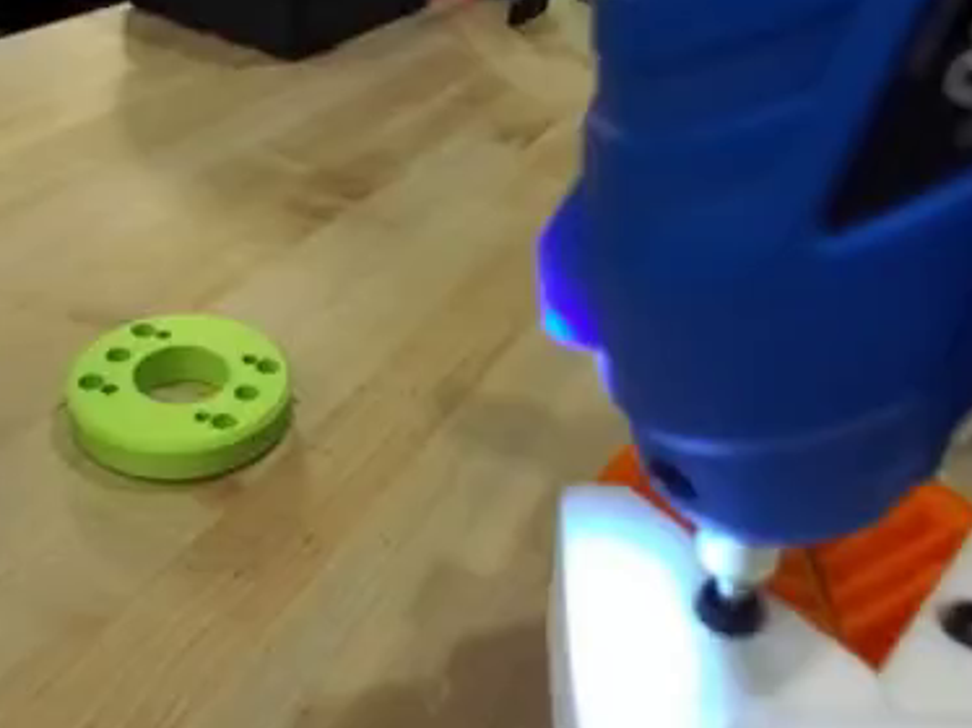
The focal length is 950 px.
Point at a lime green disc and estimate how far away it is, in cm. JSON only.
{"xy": [180, 396], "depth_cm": 40.6}
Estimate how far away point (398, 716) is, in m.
0.309
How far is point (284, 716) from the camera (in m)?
0.302
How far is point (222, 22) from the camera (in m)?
0.725
